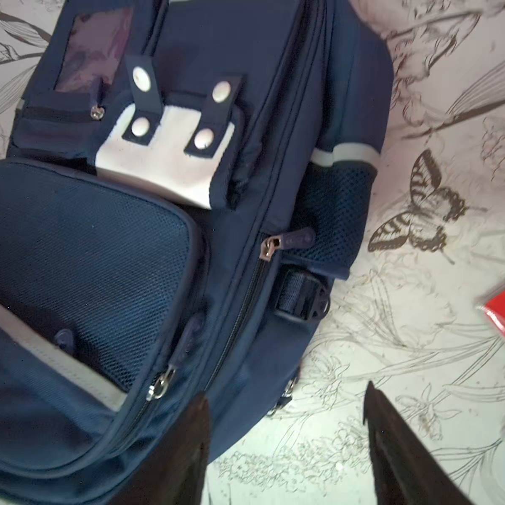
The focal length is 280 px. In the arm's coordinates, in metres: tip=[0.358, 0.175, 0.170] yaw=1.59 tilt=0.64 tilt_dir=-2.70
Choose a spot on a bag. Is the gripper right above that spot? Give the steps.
Bag: at (146, 253)
Where the gripper would land: (337, 328)
Error right in the image ≈ -0.105 m
Error up in the image ≈ 0.056 m
Image right, in the arm's axes = (cos(yaw), sin(yaw)) = (cos(1.59), sin(1.59)) = (-0.019, 1.000)
Image up, in the arm's axes = (-sin(yaw), cos(yaw)) = (-1.000, -0.019)
Move = error right · image right + error up · image up = -0.105 · (-0.019, 1.000) + 0.056 · (-1.000, -0.019) = (-0.054, -0.106) m
Target = tip + move = (0.358, 0.175) + (-0.054, -0.106) = (0.304, 0.069) m
Distance to move = √((-0.054)² + (-0.106)²) = 0.119 m
Lined up (within 0.02 m)? 0.119 ≥ 0.02, so no
